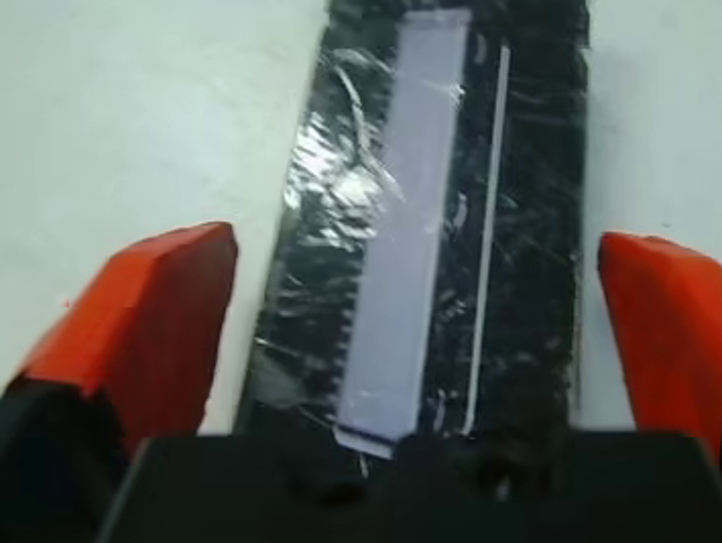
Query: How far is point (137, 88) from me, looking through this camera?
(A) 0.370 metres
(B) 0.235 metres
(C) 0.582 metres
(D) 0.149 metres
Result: (D)
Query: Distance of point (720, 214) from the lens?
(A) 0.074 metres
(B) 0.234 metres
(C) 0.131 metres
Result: (C)
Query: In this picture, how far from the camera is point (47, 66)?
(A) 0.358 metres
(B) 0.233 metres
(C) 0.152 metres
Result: (C)
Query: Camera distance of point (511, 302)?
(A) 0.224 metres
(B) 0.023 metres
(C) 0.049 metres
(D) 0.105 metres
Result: (D)
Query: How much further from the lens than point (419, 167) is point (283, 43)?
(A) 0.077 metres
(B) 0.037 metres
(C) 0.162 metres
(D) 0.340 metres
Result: (B)
